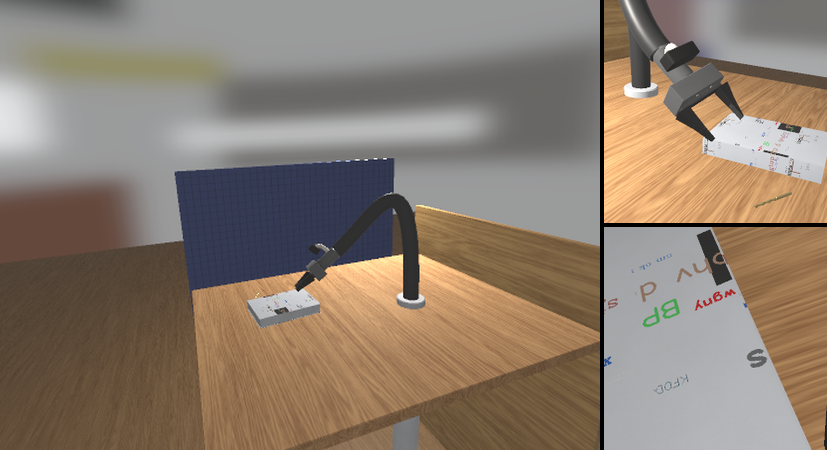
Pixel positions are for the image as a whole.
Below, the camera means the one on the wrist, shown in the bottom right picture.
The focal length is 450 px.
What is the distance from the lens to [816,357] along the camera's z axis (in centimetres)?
18.8

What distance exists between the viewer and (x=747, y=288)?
229mm

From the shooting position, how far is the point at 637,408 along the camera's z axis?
16.3cm

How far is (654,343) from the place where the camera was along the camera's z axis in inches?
7.13

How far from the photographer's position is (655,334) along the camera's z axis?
18.4 centimetres

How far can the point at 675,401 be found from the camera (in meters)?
0.160

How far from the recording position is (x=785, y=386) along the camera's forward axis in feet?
0.603
